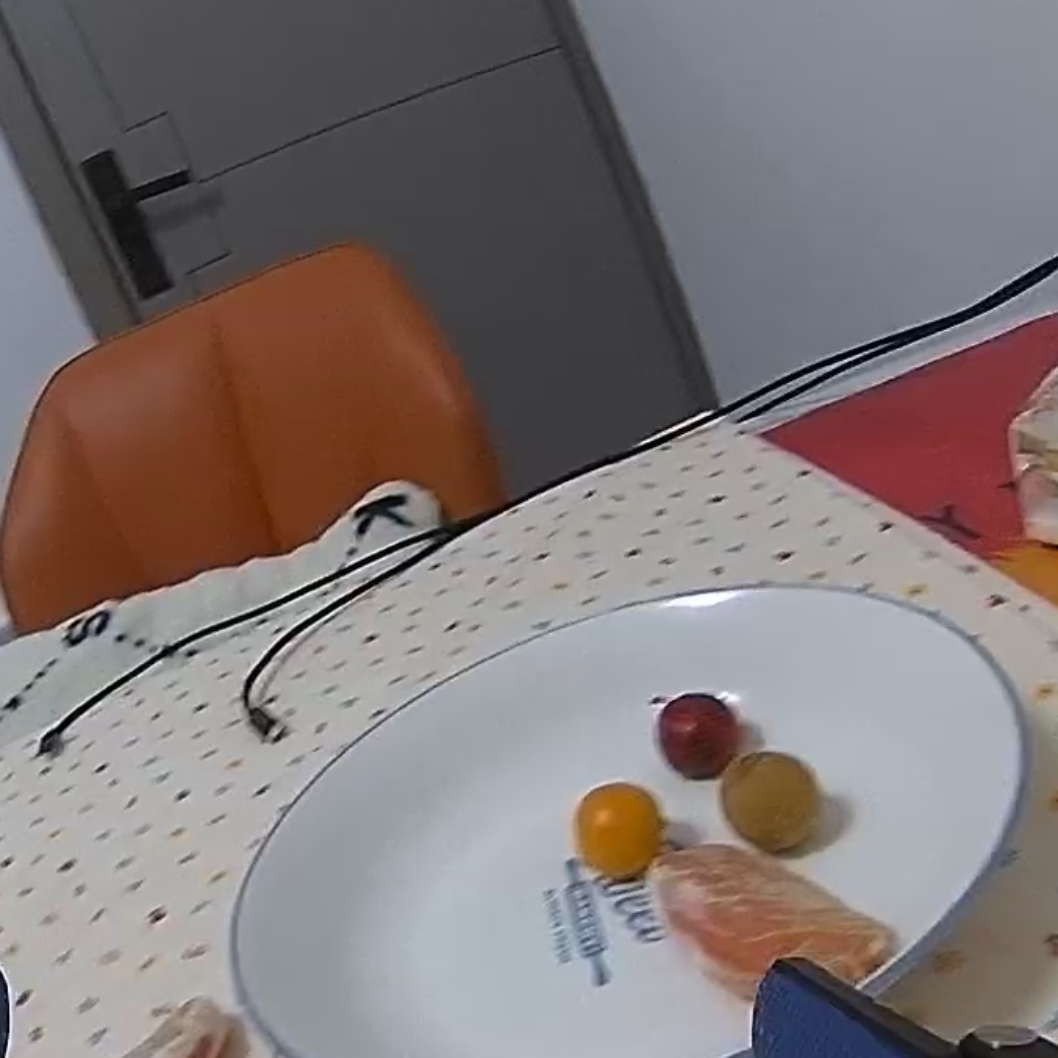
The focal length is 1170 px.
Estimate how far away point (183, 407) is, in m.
1.024
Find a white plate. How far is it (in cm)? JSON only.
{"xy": [421, 935], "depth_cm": 32.2}
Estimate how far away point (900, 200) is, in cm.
108.0
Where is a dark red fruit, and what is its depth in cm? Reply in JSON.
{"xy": [697, 735], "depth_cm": 32.5}
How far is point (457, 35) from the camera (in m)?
1.617
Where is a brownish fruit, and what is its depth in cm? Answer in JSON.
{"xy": [772, 802], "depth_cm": 28.0}
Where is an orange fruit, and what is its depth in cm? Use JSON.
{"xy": [619, 825], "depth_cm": 30.1}
